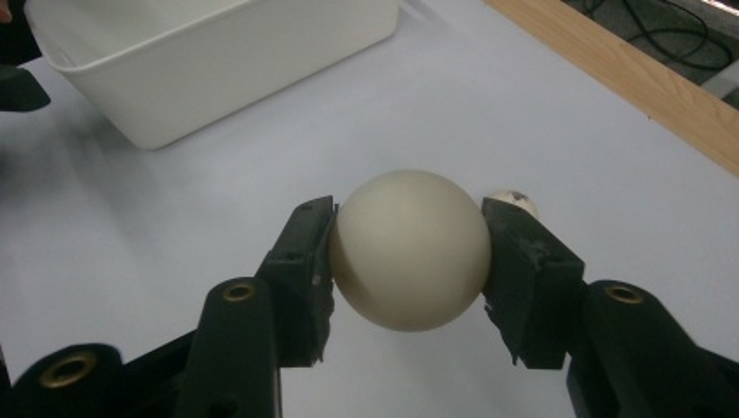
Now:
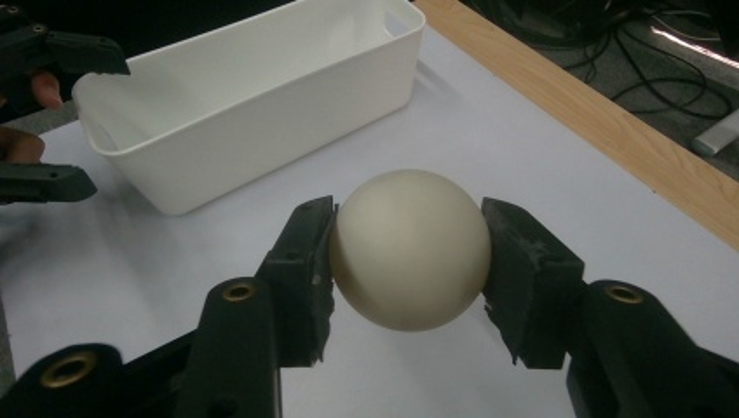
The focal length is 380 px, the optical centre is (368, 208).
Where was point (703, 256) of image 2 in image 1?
[697, 180]
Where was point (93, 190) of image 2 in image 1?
[45, 101]
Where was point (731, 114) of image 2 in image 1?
[731, 64]
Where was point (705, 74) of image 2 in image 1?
[706, 23]
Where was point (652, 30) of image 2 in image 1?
out of view
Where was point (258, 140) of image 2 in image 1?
[234, 66]
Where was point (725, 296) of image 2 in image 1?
[718, 217]
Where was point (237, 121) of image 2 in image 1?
[209, 41]
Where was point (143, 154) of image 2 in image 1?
[107, 73]
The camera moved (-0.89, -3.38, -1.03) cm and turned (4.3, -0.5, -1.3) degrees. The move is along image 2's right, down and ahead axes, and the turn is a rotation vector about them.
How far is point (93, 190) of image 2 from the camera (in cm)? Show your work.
Same point in image 1: (45, 101)
Lens distortion: small
Without the rotation = (45, 101) rotated by (-4.3, 0.5, 1.3) degrees = (59, 125)
Parallax in y = 125 - 190 = -65 px
Pixels from centre = 125 - 208 = -83 px
Depth = (focal length × move down - pixels from centre × move ahead) / parallax = (380 × (-3.38) - (-83) × (-1.03)) / (-65) = (-1284.4 - 85.49) / (-65) = -1369.89 / (-65) = 21.1 cm
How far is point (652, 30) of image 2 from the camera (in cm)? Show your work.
Same point in image 1: out of view, so can't triangulate
Estimated depth ≈ 151.0 cm
